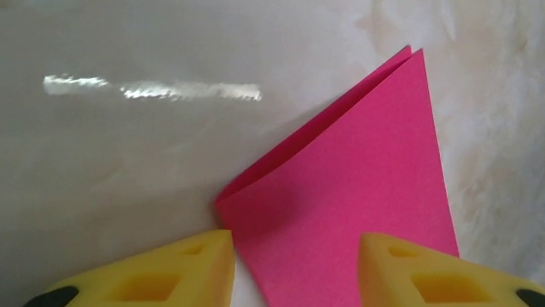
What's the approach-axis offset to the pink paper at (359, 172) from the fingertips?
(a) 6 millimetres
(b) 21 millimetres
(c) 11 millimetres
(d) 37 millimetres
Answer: d
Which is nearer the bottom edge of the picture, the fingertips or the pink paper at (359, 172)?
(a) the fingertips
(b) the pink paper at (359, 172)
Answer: a
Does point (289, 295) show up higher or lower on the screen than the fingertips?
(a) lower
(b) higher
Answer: a
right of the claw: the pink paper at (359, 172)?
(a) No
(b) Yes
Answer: b
